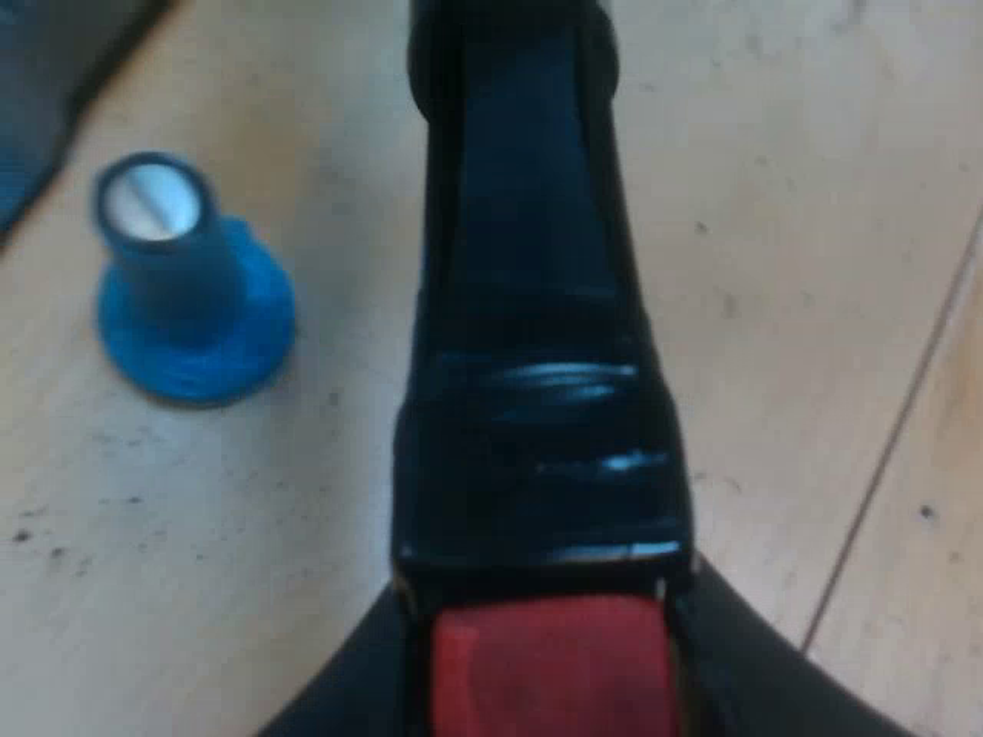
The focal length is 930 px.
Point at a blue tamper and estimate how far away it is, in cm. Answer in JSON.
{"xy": [195, 300], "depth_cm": 22.0}
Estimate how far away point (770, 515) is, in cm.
27.4
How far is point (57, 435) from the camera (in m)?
0.24
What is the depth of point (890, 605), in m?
0.27
